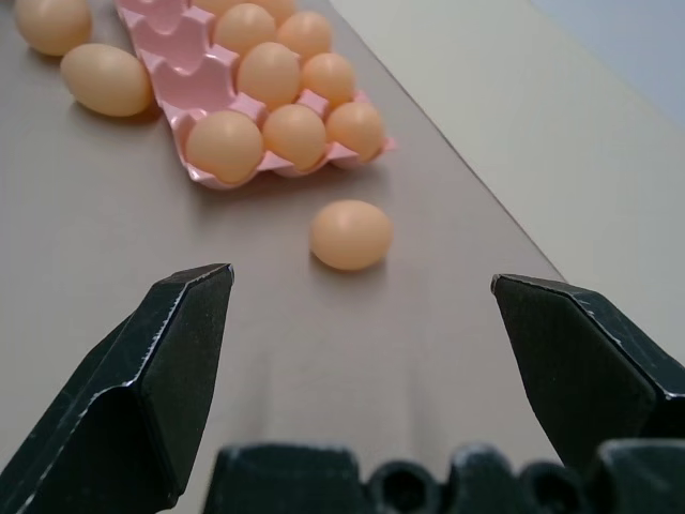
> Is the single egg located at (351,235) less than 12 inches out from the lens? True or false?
True.
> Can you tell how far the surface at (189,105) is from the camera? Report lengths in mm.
Approximately 256 millimeters.
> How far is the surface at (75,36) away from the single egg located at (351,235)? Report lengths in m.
Approximately 0.23 meters.
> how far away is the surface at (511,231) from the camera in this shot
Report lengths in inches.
12 inches or so.
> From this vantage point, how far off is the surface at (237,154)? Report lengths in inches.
The depth is 9 inches.
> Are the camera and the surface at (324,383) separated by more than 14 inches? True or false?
False.
